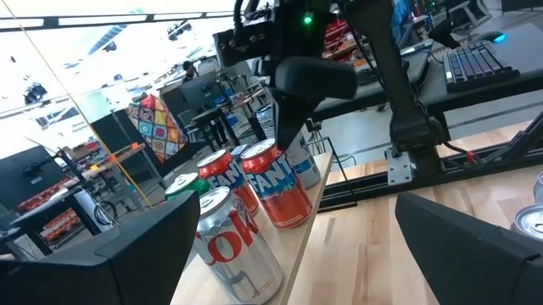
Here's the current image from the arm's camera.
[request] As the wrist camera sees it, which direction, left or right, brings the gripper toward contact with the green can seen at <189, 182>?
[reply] left
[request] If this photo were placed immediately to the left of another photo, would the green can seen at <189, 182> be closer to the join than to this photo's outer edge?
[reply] no
